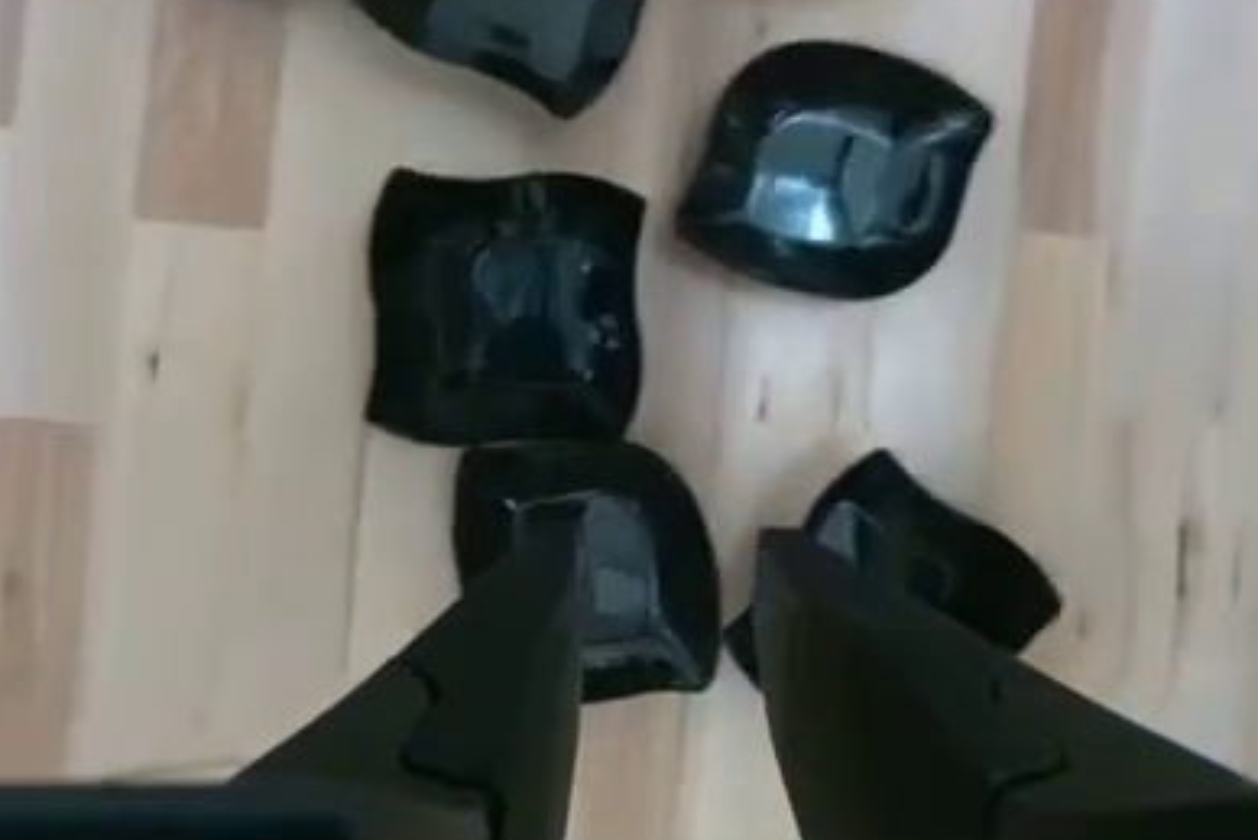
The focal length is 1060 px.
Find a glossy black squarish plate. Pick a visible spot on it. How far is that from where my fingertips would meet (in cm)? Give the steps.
Where the fingertips would meet: pixel (669, 568), depth ~ 10.9 cm
Glossy black squarish plate: pixel (821, 205), depth ~ 35.5 cm
Ahead = object depth - fingertip depth = 35.5 - 10.9 = 24.6 cm
Right of the fingertips ~ 7.5 cm
Down from the fingertips ~ -8.0 cm
Total distance = sqrt(ahead**2 + right**2 + down**2) = sqrt(24.6**2 + 7.5**2 + (-8.0)**2) = 26.9 cm
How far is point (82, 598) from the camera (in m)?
0.37
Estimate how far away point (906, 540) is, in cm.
35.5
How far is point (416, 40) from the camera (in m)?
0.35
